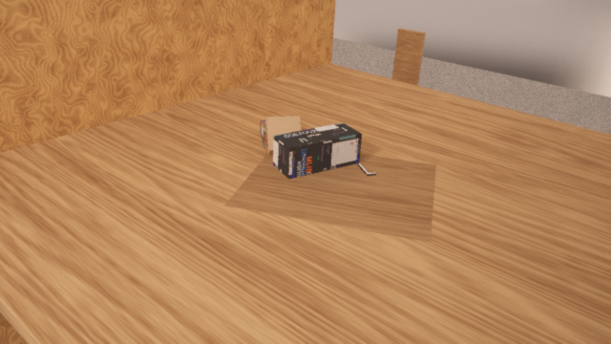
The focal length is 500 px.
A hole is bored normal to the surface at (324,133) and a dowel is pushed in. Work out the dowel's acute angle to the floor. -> 90 degrees
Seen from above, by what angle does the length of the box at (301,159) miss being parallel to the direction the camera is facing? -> 59 degrees
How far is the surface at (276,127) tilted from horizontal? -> 40 degrees
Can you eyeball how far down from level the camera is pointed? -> 27 degrees
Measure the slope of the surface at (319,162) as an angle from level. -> 90 degrees
